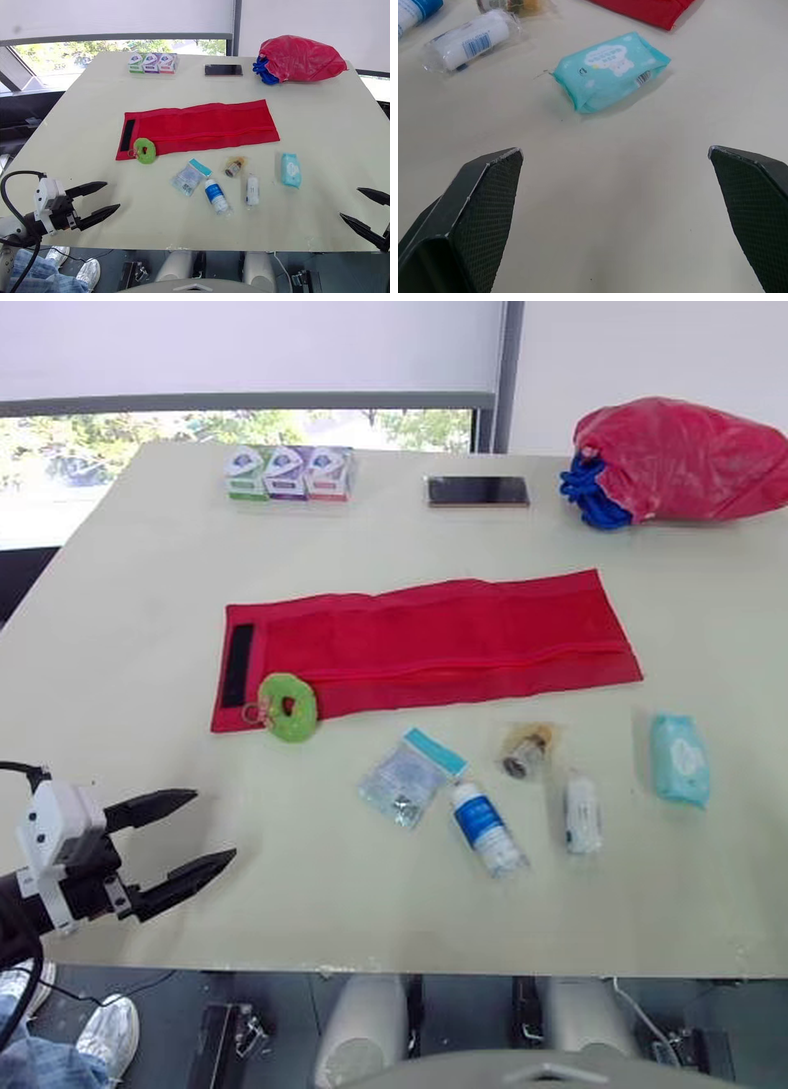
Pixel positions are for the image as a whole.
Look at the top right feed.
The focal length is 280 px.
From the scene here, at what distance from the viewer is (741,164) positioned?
83 millimetres

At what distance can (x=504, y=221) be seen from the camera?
0.08 metres

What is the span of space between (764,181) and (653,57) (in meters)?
0.18

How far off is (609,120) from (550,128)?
0.139 ft

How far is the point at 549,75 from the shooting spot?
236 mm

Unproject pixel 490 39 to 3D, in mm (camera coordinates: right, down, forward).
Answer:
(-89, -93, 238)

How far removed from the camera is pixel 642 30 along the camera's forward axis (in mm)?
279

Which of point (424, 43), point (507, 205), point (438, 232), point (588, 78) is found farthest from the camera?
point (424, 43)

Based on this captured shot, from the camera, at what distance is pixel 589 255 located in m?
0.14

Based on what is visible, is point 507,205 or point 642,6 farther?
point 642,6

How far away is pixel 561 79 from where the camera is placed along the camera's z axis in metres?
0.20

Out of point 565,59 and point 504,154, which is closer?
point 504,154

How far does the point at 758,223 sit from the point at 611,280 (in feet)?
0.28

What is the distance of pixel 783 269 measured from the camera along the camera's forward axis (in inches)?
2.61

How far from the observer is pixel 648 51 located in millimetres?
231

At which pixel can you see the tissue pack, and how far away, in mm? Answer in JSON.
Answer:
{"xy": [611, 68], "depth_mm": 210}

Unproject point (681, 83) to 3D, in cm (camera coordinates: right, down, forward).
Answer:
(7.3, -5.3, 23.3)

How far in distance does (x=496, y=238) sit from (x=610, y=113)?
0.15m
